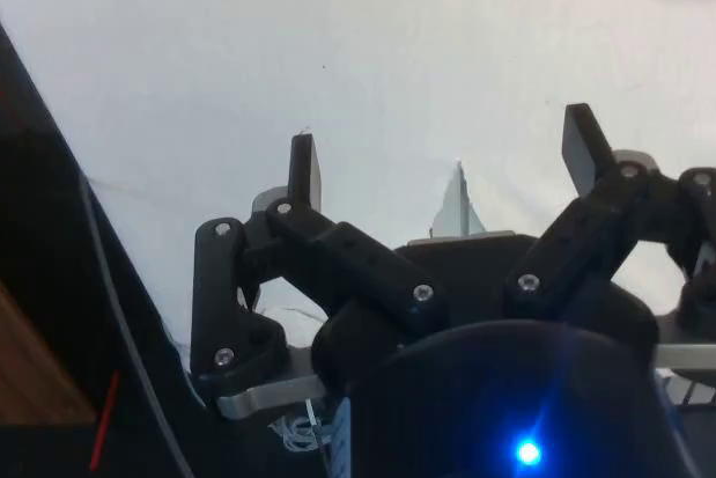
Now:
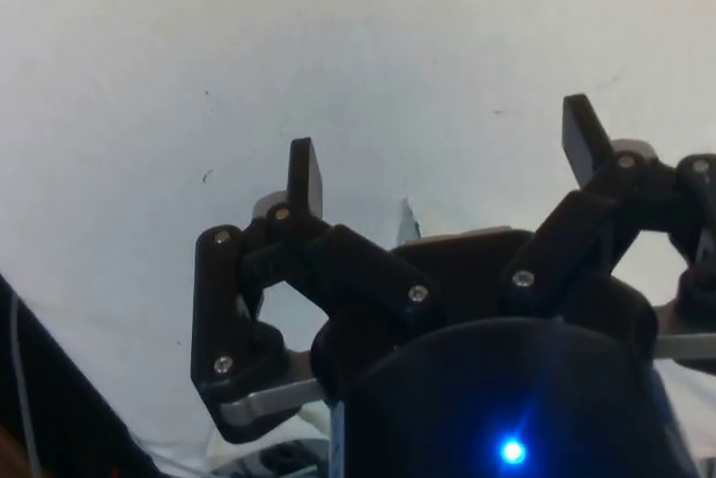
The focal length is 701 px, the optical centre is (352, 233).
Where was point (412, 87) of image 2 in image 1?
[487, 76]
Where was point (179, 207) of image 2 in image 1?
[273, 154]
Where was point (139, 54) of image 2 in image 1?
[275, 32]
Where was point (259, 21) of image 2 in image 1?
[381, 16]
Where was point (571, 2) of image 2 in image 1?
[620, 26]
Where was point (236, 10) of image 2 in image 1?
[365, 6]
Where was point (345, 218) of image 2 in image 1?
[407, 172]
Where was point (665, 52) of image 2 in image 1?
[678, 68]
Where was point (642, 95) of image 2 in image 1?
[655, 97]
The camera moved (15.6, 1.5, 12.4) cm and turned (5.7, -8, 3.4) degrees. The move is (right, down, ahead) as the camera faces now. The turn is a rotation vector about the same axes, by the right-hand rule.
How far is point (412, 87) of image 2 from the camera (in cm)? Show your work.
Same point in image 1: (487, 76)
Lens distortion: small
With the camera's turn undone = (487, 76) rotated by (-5.7, 8, -3.4) degrees = (581, 133)
Disparity in x = 581 - 412 = 169 px
Pixels from centre = 581 - 352 = 229 px
Depth = (focal length * move right - pixels from centre * move ahead) / disparity = (701 * 15.6 - 229 * 12.4) / 169 = (10935.6 - 2839.6) / 169 = 8096 / 169 = 47.9 cm
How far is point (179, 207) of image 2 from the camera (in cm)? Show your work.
Same point in image 1: (273, 154)
Lens distortion: small
With the camera's turn undone = (273, 154) rotated by (-5.7, 8, -3.4) degrees = (369, 226)
Disparity in x = 369 - 179 = 190 px
Pixels from centre = 369 - 352 = 17 px
Depth = (focal length * move right - pixels from centre * move ahead) / disparity = (701 * 15.6 - 17 * 12.4) / 190 = (10935.6 - 210.8) / 190 = 10724.8 / 190 = 56.4 cm
